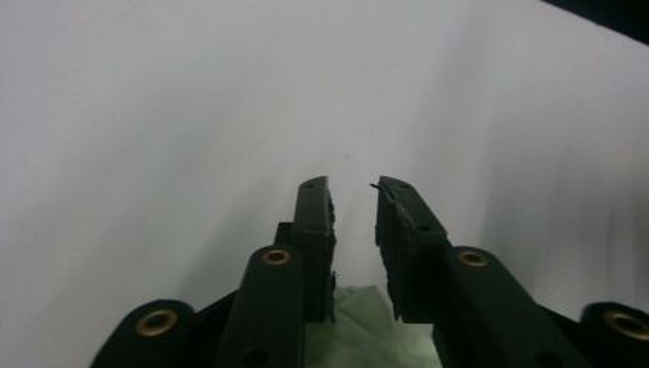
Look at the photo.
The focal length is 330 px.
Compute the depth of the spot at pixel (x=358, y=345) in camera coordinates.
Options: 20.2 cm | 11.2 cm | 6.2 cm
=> 11.2 cm
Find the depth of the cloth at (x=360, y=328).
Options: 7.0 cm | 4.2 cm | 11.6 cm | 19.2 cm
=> 11.6 cm
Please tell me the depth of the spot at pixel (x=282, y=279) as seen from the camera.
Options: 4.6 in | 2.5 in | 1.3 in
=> 2.5 in
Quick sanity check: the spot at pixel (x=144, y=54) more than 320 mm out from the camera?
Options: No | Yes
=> No
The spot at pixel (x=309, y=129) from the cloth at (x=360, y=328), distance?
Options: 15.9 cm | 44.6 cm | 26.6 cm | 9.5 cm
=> 9.5 cm
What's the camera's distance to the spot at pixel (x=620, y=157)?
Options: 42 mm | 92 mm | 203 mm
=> 203 mm
